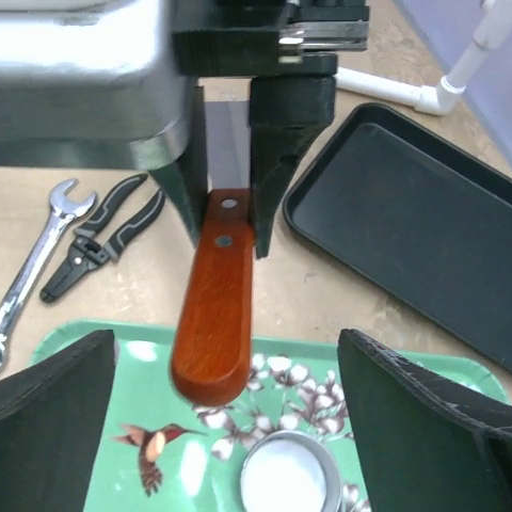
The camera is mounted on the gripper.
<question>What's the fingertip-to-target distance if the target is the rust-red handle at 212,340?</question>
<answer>0.5 centimetres</answer>
